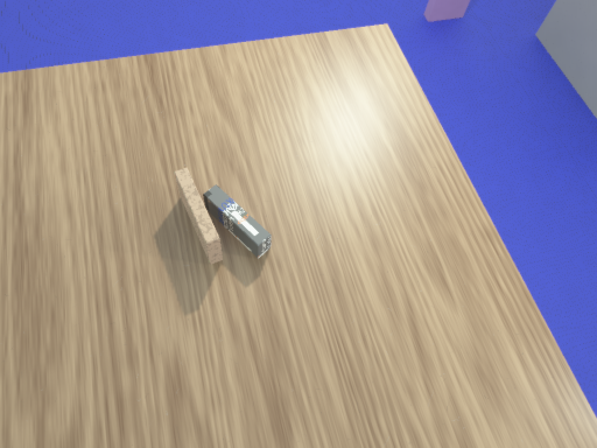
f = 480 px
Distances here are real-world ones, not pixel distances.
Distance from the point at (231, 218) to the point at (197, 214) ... 3.4 cm
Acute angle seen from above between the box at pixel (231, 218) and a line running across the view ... 44 degrees
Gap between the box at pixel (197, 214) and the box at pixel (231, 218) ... 0.5 cm
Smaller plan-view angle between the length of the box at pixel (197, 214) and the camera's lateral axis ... 64 degrees
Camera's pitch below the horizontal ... 61 degrees
